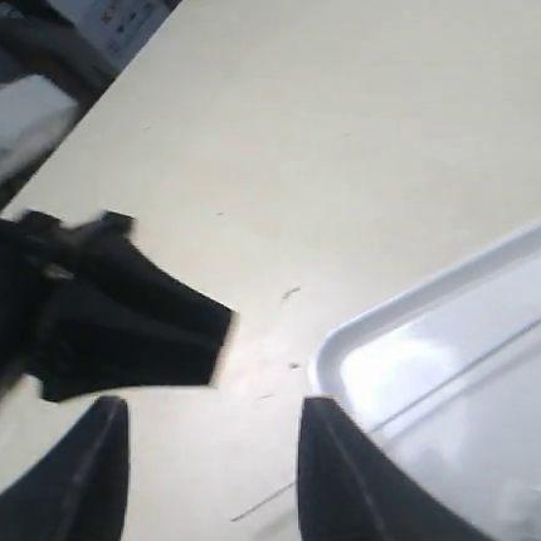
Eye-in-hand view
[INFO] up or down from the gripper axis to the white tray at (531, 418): down
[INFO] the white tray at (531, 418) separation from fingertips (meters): 0.26
